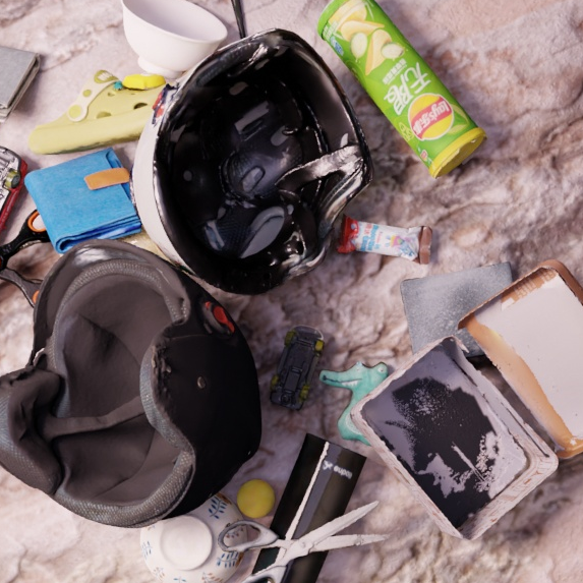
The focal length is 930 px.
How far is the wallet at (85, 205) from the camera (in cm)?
99.0
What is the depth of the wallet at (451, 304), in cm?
100.1
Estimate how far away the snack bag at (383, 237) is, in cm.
100.9
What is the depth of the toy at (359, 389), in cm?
99.3
